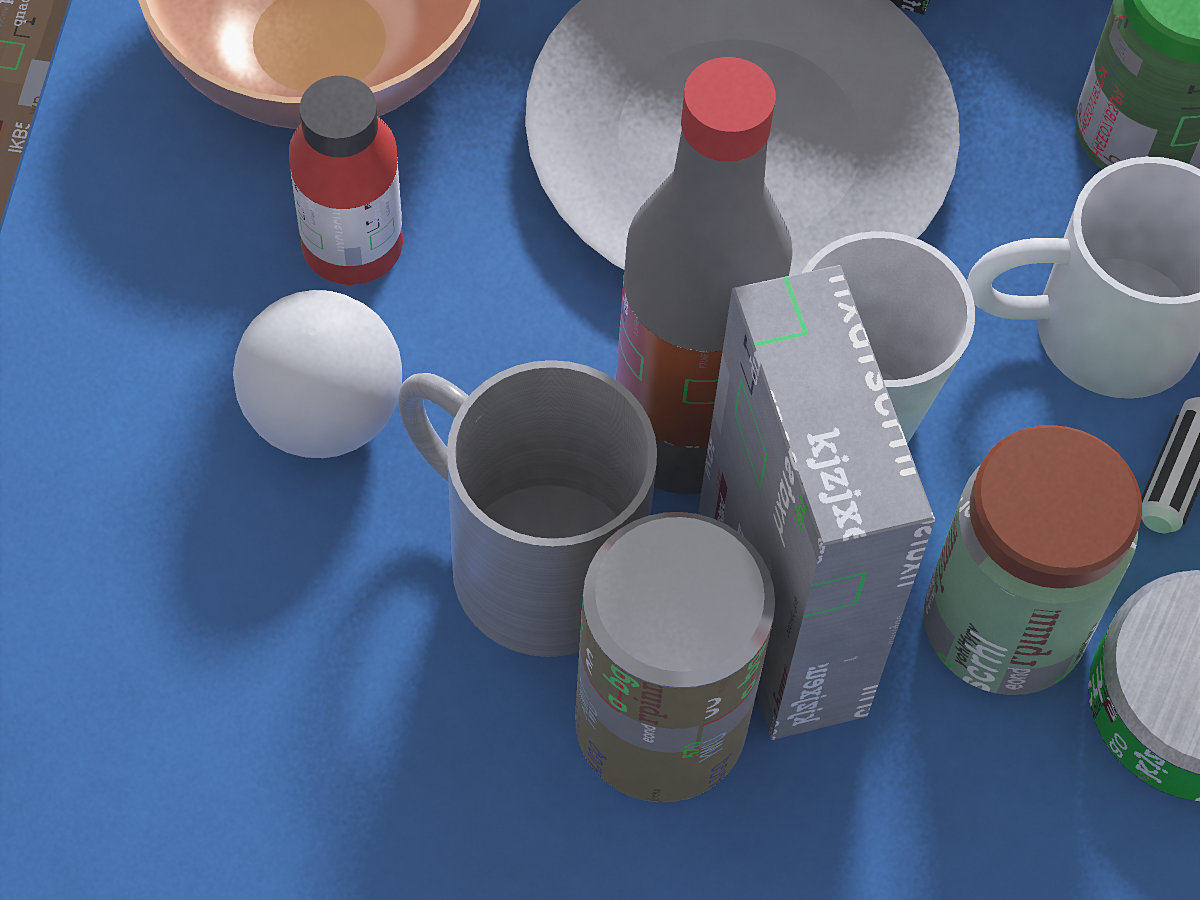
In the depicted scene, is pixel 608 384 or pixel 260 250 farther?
pixel 260 250

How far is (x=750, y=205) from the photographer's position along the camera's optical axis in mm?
844

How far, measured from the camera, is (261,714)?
94.7cm

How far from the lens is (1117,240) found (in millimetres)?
1039

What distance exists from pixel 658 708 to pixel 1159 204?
1.073 ft

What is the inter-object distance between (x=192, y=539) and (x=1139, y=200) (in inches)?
16.10

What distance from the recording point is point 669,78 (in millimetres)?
1089

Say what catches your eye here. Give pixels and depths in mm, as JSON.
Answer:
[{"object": "mug", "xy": [1098, 312], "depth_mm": 980}, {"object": "bottle", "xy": [346, 183], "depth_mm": 976}]

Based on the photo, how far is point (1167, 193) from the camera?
100.5 cm

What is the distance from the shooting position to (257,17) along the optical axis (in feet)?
3.60

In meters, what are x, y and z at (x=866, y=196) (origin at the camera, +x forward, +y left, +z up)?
(1.058, -0.114, 0.109)

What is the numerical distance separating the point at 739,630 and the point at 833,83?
0.34 m

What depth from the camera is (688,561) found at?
0.85 meters

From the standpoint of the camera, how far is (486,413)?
918 mm

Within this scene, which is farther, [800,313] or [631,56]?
[631,56]

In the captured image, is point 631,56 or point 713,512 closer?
point 713,512

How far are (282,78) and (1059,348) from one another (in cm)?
35.6

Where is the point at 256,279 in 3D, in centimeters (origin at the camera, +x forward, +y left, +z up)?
(103.8, 14.5, 7.2)
